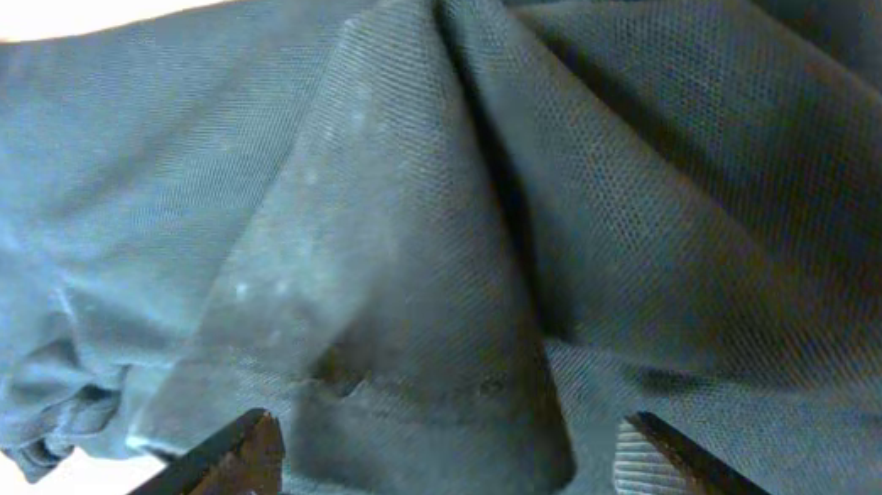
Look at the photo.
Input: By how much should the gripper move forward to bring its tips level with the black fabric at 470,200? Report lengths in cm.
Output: 2.5 cm
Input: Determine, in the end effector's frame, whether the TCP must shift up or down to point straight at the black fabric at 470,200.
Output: Up
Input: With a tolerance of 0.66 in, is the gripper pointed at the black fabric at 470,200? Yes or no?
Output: No
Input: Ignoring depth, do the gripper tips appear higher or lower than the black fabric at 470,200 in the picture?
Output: Lower
